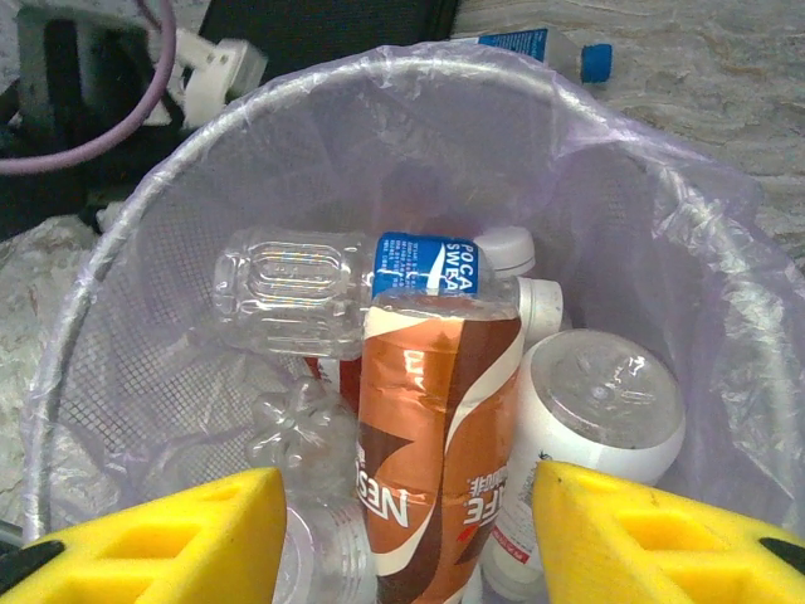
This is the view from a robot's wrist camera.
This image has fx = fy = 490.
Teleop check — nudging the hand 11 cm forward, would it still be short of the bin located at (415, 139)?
yes
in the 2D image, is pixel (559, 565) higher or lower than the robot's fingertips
lower
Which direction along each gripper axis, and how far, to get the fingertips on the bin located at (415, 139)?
right 0.4 cm; up 4.7 cm; forward 14.1 cm
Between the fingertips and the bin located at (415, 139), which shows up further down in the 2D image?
the fingertips
